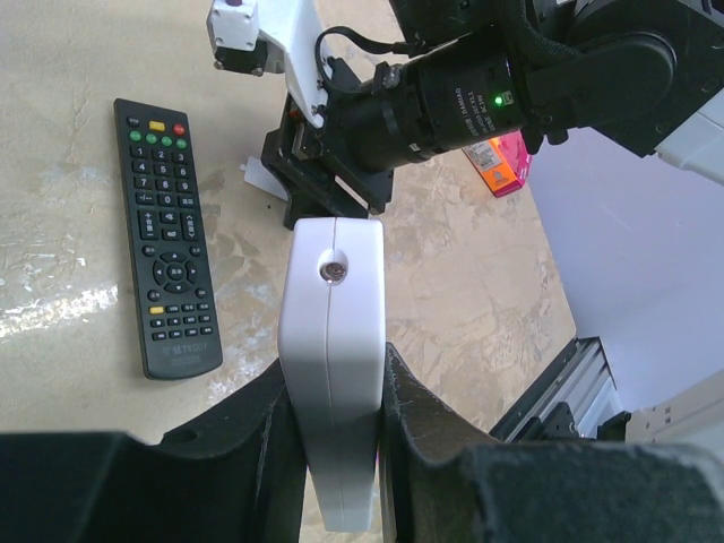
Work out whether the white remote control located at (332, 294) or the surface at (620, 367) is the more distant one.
surface at (620, 367)
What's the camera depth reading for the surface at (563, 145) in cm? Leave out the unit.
70.2
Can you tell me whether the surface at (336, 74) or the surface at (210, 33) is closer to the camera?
surface at (210, 33)
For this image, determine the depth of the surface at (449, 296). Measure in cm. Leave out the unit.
50.5
